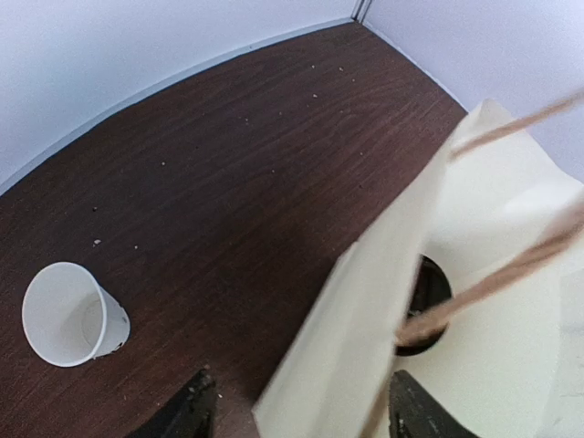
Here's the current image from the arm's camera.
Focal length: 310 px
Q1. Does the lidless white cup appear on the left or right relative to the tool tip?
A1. left

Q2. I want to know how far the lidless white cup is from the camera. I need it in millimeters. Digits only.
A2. 263

